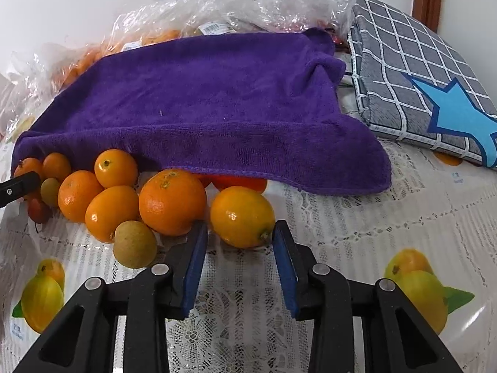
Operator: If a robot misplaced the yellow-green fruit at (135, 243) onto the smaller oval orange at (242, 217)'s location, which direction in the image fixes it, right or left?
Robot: Left.
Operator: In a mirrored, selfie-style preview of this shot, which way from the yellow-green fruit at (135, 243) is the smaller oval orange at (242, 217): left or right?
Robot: Left.
